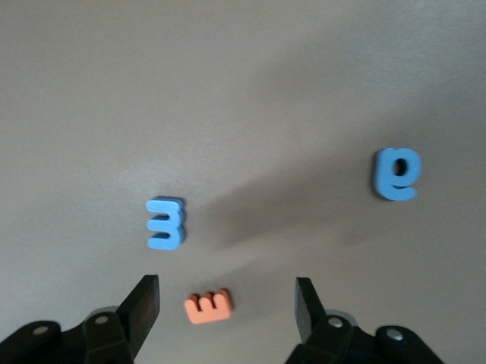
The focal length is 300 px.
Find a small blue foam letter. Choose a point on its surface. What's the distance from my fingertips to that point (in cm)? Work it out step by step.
Where the fingertips would meet: pixel (226, 296), depth ~ 16.4 cm
Small blue foam letter: pixel (399, 166), depth ~ 18.9 cm
Forward = object depth - fingertip depth = 18.9 - 16.4 = 2.5 cm
Right of the fingertips ~ 10.9 cm
Down from the fingertips ~ -7.4 cm
Distance = sqrt(forward**2 + right**2 + down**2) = sqrt(2.5**2 + 10.9**2 + (-7.4)**2) = 13.4 cm
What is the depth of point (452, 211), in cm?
19.2
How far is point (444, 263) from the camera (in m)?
0.199
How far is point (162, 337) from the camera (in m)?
0.233
